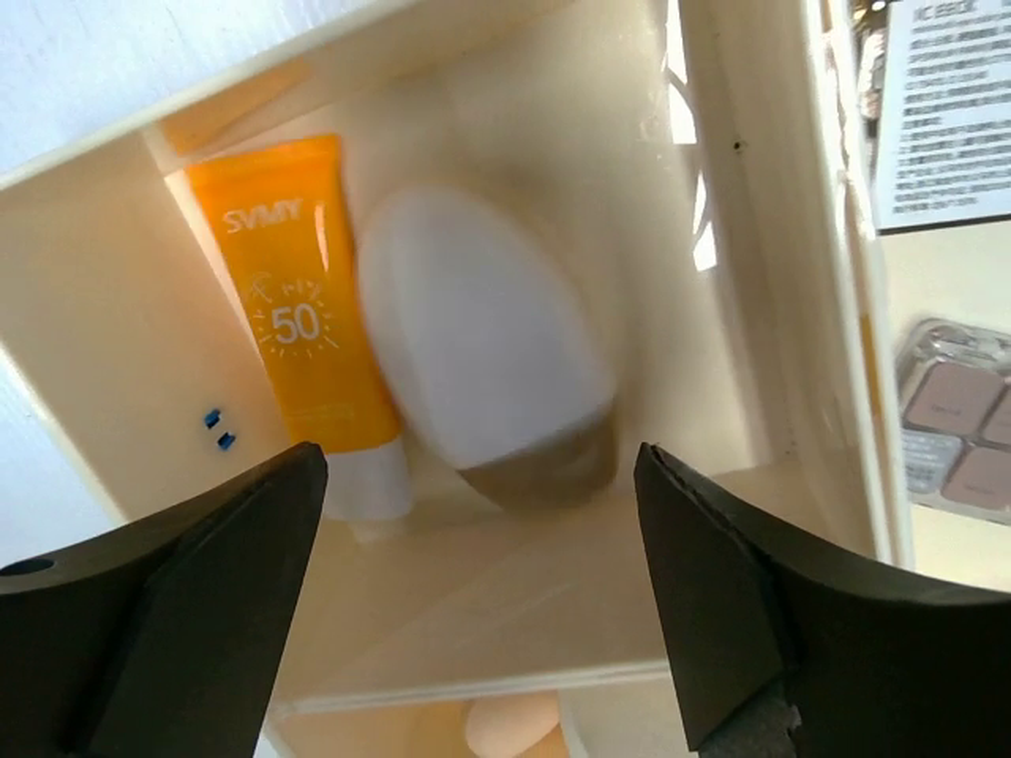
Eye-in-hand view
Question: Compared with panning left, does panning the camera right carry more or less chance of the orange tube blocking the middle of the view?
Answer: less

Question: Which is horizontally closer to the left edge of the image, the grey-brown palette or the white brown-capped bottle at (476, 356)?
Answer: the white brown-capped bottle

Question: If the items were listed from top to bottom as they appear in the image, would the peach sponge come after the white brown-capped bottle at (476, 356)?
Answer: yes

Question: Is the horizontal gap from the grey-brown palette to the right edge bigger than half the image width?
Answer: no

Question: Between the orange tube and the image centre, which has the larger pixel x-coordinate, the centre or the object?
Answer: the centre

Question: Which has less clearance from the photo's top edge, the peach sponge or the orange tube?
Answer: the orange tube

